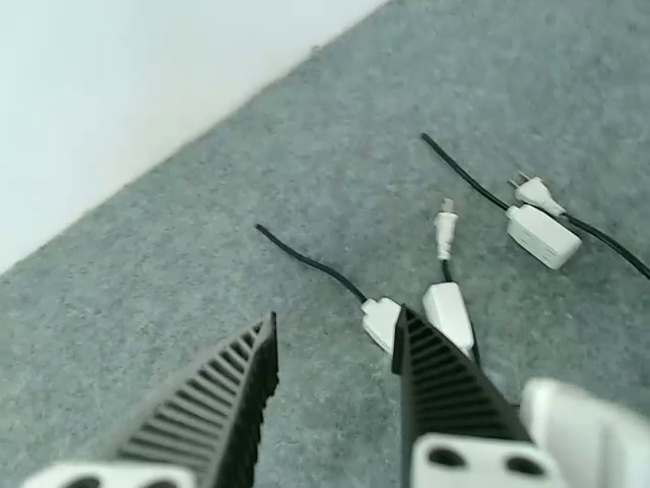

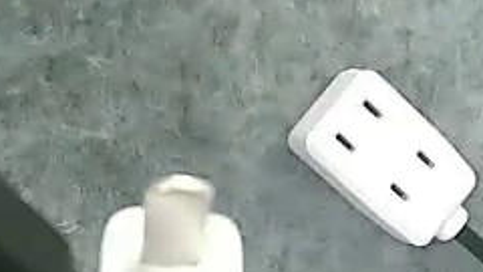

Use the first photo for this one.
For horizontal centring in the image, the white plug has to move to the left.
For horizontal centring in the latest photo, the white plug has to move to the left.
